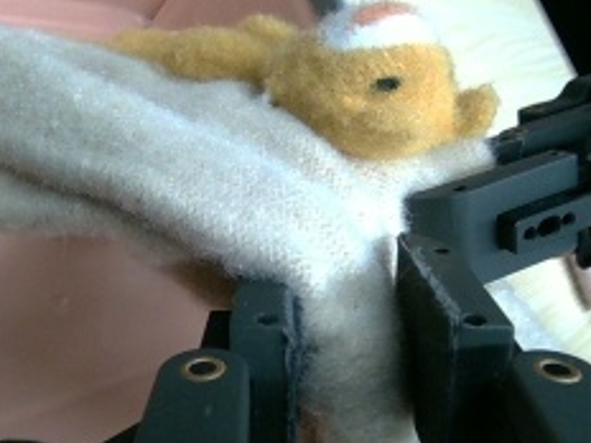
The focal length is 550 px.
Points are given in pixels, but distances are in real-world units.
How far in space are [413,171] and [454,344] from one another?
2.29 inches

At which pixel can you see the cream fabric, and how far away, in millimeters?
[141, 159], 90 millimeters

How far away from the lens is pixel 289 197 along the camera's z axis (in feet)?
0.31

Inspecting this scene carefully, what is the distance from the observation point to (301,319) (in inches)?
3.51

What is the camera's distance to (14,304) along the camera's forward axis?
0.18 m

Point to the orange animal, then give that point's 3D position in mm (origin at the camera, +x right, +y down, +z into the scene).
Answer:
[357, 77], at (14, -32, 123)

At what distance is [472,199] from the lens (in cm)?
10.9

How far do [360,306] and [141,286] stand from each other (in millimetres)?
134

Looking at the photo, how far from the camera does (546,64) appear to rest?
0.58 meters

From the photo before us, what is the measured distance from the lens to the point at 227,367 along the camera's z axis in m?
0.07

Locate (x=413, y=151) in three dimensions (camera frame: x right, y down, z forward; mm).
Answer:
(27, -16, 126)

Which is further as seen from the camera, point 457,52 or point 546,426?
point 457,52

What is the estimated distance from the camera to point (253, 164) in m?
0.10

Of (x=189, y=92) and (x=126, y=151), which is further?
(x=189, y=92)

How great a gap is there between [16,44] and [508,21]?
55.8 centimetres

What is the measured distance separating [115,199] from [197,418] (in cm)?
4.5

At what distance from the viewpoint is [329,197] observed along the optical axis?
0.10 metres

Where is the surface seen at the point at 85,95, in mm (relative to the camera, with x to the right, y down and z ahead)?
(-34, -21, 91)
